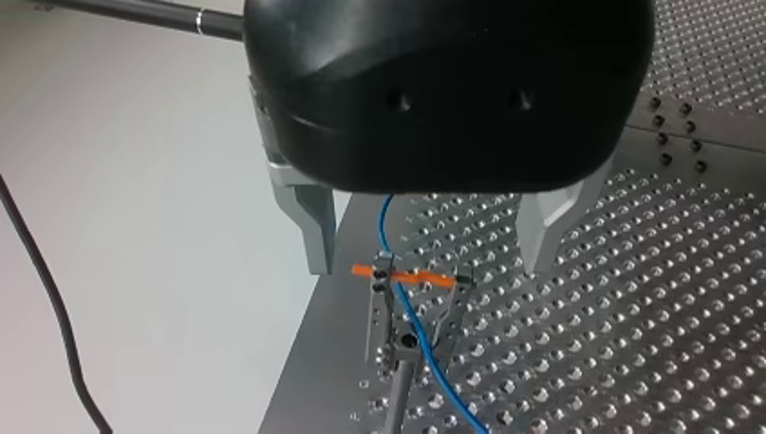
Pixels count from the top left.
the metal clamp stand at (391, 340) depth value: 21 centimetres
